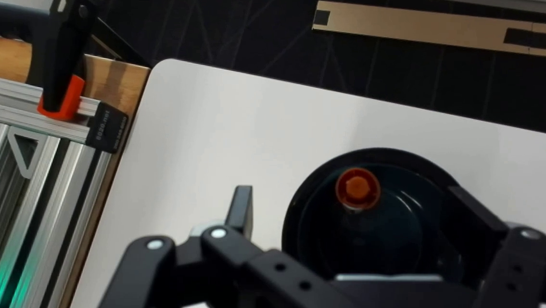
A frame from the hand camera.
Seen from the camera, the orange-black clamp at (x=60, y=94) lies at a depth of 284 mm.
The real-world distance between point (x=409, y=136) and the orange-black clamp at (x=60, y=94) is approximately 282 mm.
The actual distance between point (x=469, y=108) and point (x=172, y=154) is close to 1002 mm.
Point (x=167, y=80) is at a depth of 330 mm.
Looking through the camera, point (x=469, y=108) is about 1044 mm away.
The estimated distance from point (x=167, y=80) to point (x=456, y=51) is 1040 mm.
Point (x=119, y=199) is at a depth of 315 mm.
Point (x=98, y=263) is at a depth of 307 mm.
